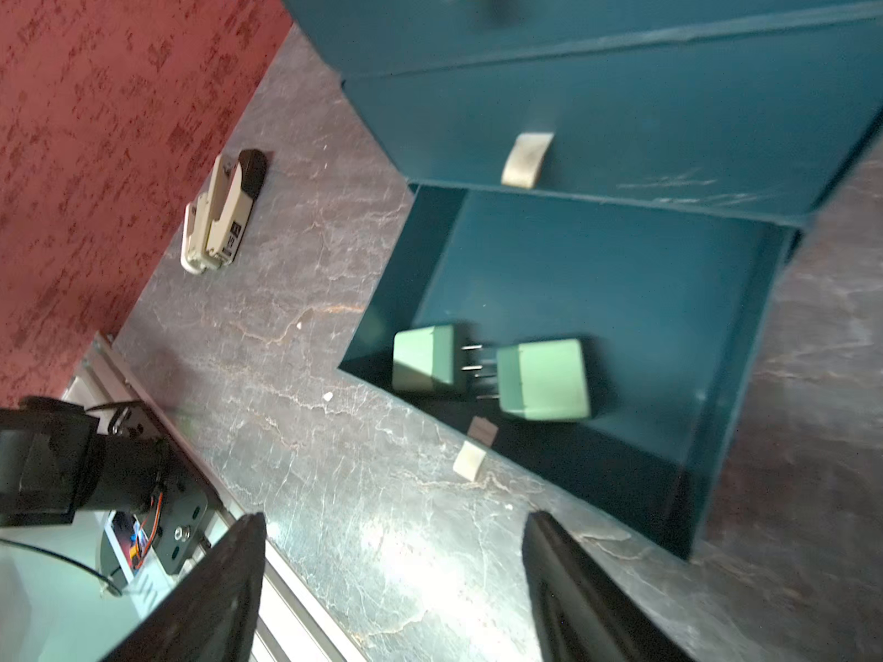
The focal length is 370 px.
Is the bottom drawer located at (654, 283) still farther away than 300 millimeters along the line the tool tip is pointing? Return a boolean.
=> False
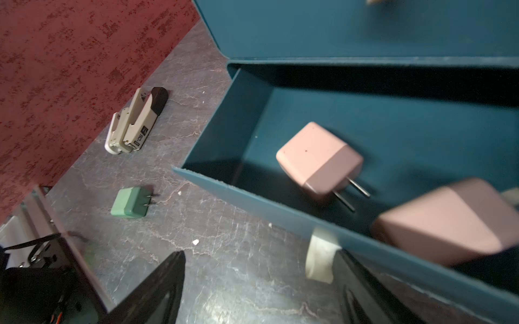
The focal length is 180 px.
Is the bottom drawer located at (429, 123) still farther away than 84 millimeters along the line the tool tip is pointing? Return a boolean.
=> False
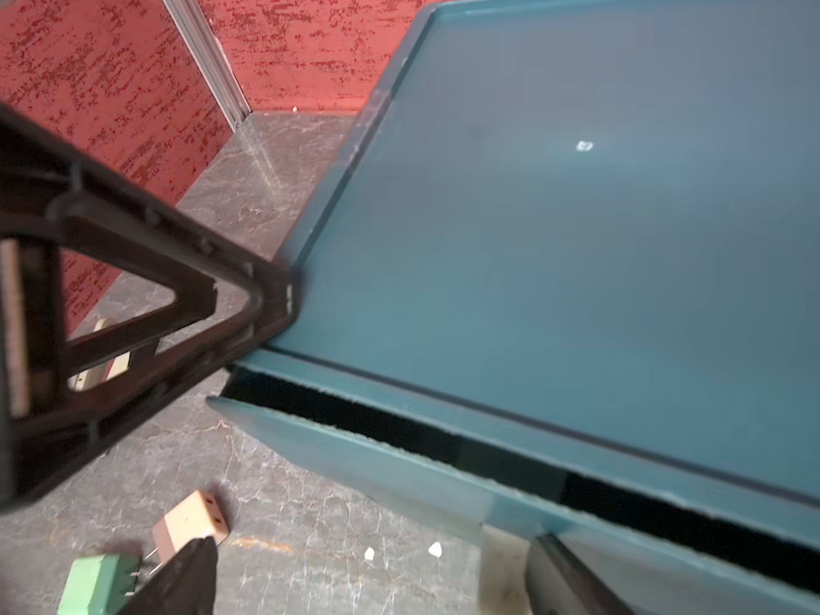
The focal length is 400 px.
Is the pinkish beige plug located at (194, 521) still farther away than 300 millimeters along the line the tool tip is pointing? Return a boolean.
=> False
